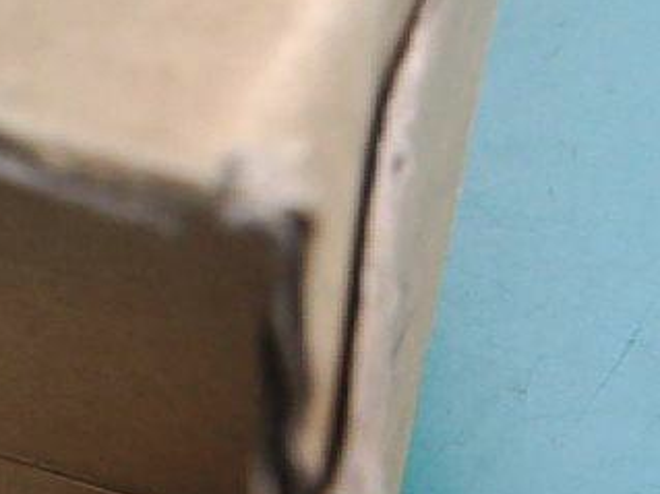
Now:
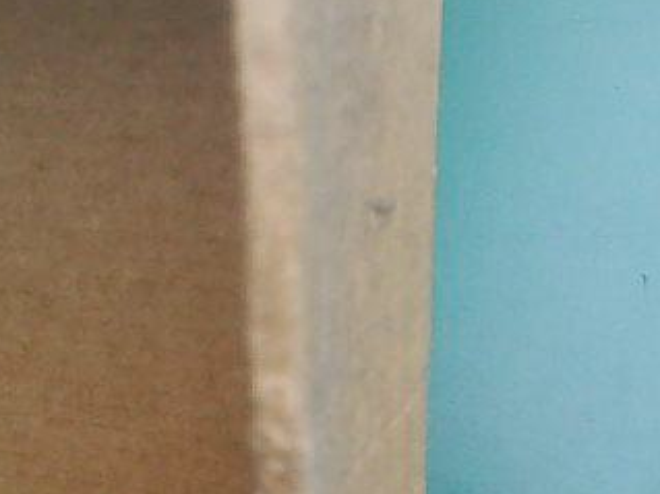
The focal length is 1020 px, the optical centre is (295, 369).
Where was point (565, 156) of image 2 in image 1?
out of view
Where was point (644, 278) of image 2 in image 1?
out of view
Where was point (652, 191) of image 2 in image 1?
out of view
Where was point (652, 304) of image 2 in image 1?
out of view
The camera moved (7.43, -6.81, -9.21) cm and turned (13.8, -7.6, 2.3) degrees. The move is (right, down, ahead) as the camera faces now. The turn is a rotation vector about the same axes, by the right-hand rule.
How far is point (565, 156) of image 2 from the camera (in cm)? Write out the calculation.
In image 1: out of view, so can't triangulate
Estimated depth ≈ 45.6 cm
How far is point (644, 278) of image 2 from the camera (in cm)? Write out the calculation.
In image 1: out of view, so can't triangulate
Estimated depth ≈ 42.9 cm
